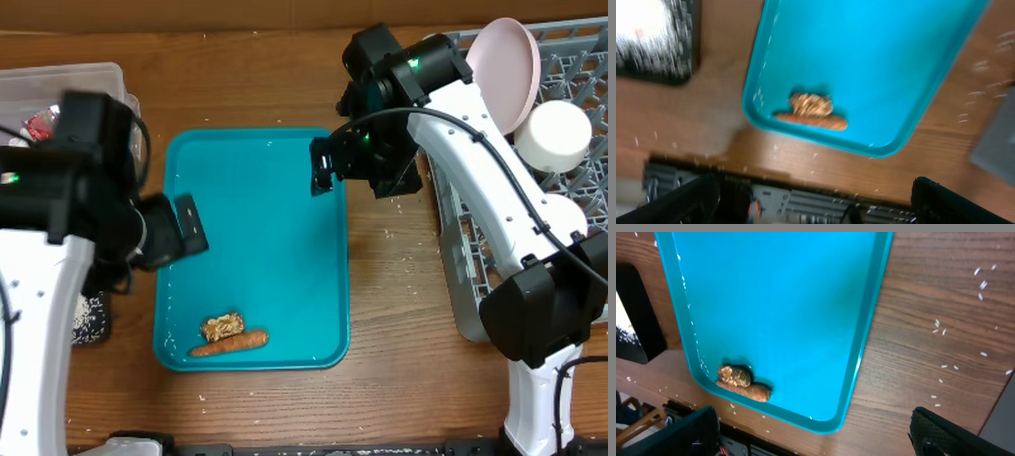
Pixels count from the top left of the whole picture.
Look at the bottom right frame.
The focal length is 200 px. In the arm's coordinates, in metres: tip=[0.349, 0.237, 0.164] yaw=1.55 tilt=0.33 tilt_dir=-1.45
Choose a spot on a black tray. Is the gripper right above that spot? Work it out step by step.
Black tray: pixel (634, 313)
Where the gripper would land: (860, 311)
Error right in the picture ≈ -0.368 m
Error up in the picture ≈ -0.035 m
Picture right, in the arm's axes = (cos(yaw), sin(yaw)) = (cos(1.55), sin(1.55)) = (0.021, 1.000)
Picture up, in the arm's axes = (-sin(yaw), cos(yaw)) = (-1.000, 0.021)
Move = error right × picture right + error up × picture up = -0.368 × (0.021, 1.000) + (-0.035) × (-1.000, 0.021) = (0.027, -0.369) m
Goal = tip + move = (0.349, 0.237) + (0.027, -0.369) = (0.376, -0.132) m
Length of the move = √(0.027² + (-0.369)²) = 0.370 m
Lined up (within 0.02 m)? 0.370 ≥ 0.02, so no
